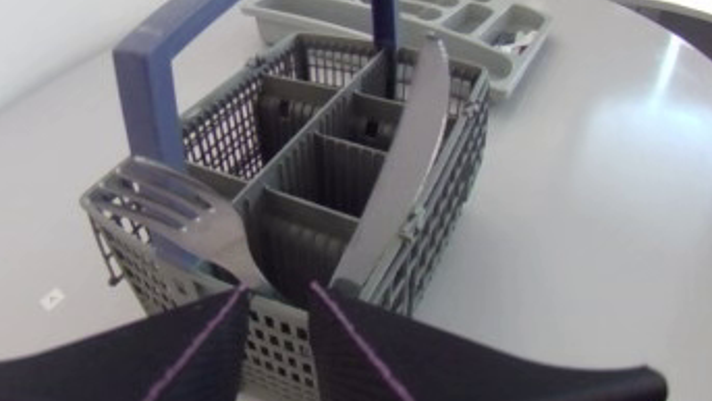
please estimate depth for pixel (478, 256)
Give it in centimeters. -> Pixel (478, 256) sits about 33.6 cm away.
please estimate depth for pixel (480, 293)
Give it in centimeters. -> Pixel (480, 293) sits about 31.1 cm away.
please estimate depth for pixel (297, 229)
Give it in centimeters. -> Pixel (297, 229) sits about 22.9 cm away.
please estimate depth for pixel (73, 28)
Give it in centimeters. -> Pixel (73, 28) sits about 57.9 cm away.
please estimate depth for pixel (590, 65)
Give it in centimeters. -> Pixel (590, 65) sits about 57.8 cm away.
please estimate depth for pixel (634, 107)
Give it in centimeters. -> Pixel (634, 107) sits about 50.1 cm away.
